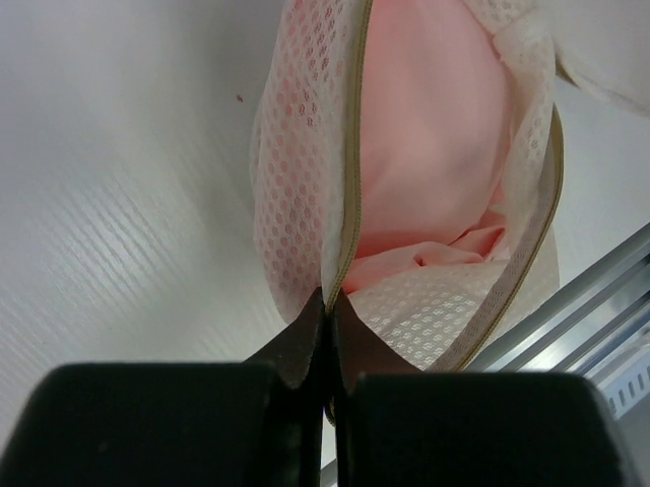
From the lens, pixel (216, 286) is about 8 inches away.
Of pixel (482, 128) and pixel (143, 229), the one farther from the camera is pixel (482, 128).
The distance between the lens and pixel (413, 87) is 8 inches.
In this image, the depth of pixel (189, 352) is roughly 8 inches.
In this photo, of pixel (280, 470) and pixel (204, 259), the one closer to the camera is pixel (280, 470).
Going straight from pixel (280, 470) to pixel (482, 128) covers 9 inches.
